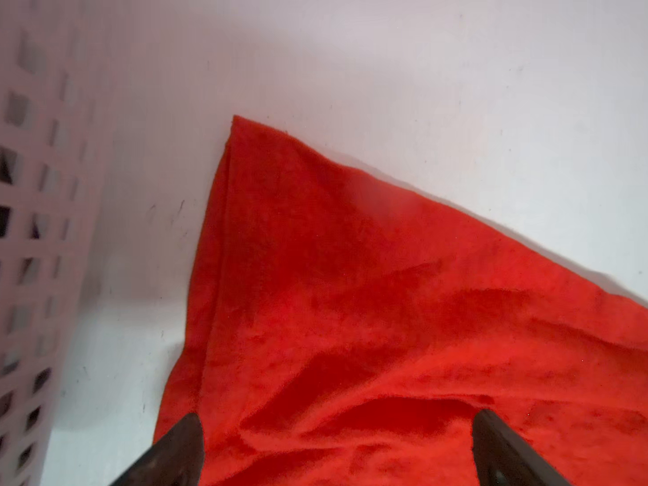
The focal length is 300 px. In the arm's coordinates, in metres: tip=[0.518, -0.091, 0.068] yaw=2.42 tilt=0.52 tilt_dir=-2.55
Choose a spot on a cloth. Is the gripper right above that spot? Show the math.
Cloth: pixel (376, 319)
Where the gripper would land: (314, 381)
Error right in the image ~ 0.030 m
Error up in the image ~ 0.026 m
Image right, in the arm's axes = (cos(yaw), sin(yaw)) = (cos(2.42), sin(2.42)) = (-0.751, 0.661)
Image up, in the arm's axes = (-sin(yaw), cos(yaw)) = (-0.661, -0.751)
Move = error right * image right + error up * image up = 0.030 * (-0.751, 0.661) + 0.026 * (-0.661, -0.751) = (-0.040, 0.000) m
New position = tip + move = (0.518, -0.091) + (-0.040, 0.000) = (0.478, -0.091) m
Length of the move = sqrt((-0.040)**2 + 0.000**2) = 0.040 m
Lined up (within 0.02 m)? 0.040 >= 0.02, so no
